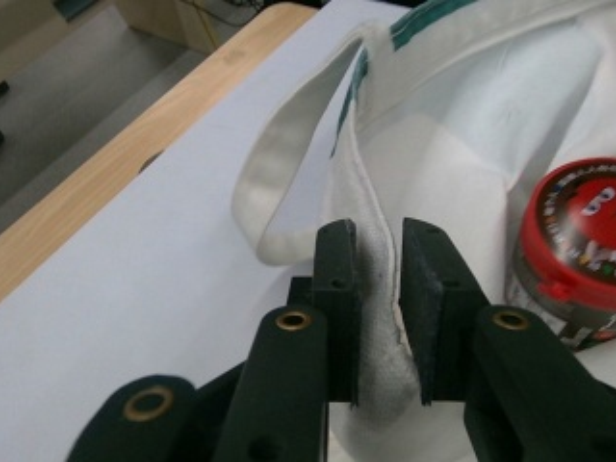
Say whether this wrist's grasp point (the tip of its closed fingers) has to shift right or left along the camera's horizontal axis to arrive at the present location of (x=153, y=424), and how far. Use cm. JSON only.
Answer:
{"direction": "left", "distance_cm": 3.7}

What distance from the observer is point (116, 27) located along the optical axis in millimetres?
1836

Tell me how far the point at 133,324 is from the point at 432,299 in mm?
243

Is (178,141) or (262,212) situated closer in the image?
(262,212)

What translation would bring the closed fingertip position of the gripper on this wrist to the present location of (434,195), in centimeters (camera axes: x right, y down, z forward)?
(4.8, -2.6, 10.0)

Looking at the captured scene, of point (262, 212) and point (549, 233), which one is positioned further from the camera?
point (262, 212)

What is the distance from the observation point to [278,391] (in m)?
0.056

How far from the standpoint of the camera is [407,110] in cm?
21.3

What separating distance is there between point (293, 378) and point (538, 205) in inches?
5.83

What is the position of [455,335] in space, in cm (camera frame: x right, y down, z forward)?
(2.7, 2.0, 7.6)

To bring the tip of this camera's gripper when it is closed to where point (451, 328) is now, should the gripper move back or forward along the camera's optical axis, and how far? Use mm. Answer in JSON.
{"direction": "back", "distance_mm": 37}

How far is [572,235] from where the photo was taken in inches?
6.06

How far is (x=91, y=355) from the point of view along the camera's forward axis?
271 millimetres

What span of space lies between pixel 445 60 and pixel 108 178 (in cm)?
31.3

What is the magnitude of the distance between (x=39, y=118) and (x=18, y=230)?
58.05 inches

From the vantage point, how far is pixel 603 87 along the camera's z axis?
212mm

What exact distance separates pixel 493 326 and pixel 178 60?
67.99 inches

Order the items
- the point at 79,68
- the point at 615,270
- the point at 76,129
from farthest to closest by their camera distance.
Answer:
the point at 79,68
the point at 76,129
the point at 615,270

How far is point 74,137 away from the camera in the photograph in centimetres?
148.0

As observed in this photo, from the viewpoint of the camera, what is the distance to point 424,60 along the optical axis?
8.08 inches

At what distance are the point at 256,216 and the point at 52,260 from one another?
0.644ft

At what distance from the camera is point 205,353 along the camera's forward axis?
25.1 cm

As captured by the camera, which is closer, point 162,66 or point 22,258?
point 22,258

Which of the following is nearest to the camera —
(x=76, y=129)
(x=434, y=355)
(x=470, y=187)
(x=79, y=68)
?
(x=434, y=355)

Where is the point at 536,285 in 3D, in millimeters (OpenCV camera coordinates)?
(97, 23, 170)

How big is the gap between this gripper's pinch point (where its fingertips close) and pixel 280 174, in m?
0.114

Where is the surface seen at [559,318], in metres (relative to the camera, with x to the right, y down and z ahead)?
(0.110, 0.038, 0.175)
